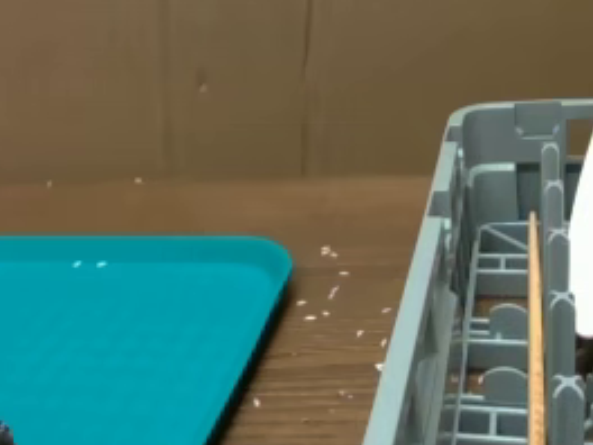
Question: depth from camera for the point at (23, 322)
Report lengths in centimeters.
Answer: 50.0

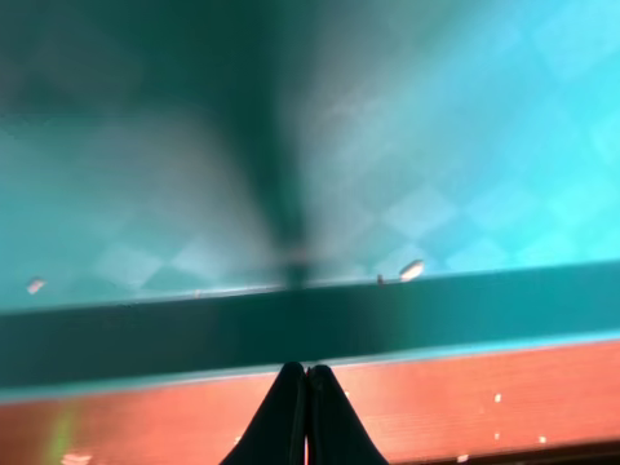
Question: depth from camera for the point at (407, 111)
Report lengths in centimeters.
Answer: 8.7

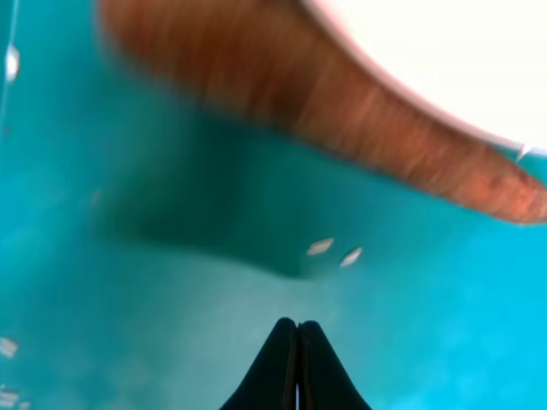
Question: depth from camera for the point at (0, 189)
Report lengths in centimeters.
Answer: 10.5

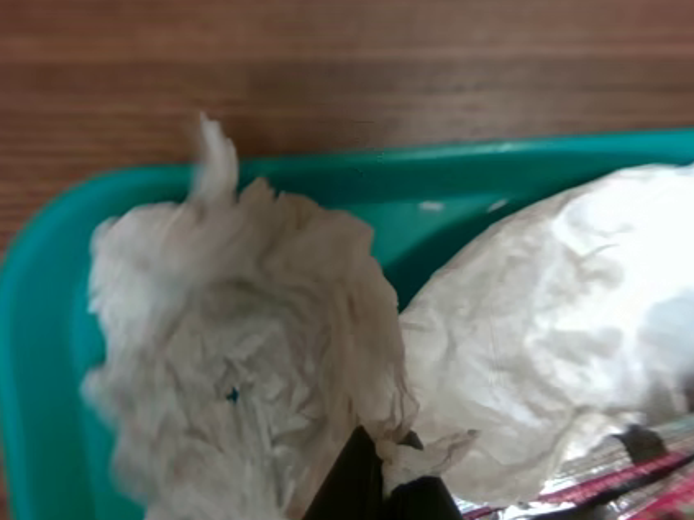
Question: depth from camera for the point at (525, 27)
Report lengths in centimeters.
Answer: 15.6

